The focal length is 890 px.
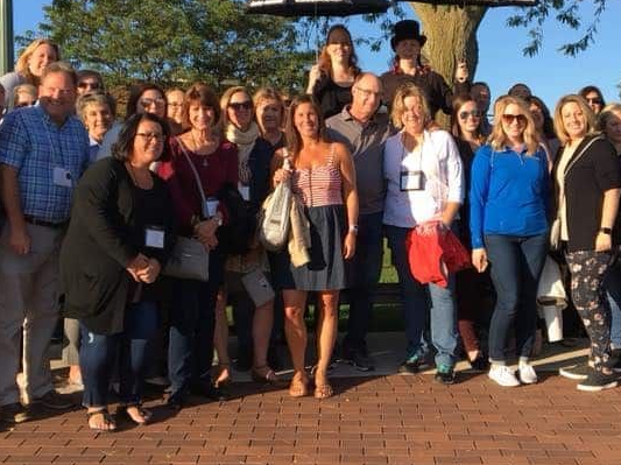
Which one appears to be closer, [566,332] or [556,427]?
[556,427]

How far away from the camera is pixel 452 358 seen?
6.37 m

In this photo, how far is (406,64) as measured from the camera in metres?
7.51

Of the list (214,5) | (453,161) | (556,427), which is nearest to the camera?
(556,427)

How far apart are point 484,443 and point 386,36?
426 inches

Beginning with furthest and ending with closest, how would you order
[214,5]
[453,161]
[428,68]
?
[214,5] > [428,68] > [453,161]

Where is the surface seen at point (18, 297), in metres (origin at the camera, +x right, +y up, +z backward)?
(-1.80, -0.40, -5.57)

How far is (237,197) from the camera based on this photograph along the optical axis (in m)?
6.06

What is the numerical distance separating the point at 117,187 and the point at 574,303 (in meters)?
3.29

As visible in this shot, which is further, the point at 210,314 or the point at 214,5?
the point at 214,5

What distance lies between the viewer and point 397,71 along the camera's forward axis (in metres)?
7.58

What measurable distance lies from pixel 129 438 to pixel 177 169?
169cm

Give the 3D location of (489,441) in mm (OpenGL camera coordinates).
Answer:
(1028, -1190, -5103)

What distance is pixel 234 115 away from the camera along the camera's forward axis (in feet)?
21.0

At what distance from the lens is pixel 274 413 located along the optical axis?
18.7 ft

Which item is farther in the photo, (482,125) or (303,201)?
(482,125)

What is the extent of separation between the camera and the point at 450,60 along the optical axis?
10.3 metres

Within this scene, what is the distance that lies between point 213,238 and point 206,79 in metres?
25.4

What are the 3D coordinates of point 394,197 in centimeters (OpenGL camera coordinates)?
(62, 26, -652)

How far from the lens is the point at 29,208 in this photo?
5.49 m

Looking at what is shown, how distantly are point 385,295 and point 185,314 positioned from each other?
6.93 ft

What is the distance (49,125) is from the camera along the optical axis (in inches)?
220

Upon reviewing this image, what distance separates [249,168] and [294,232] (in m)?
0.67
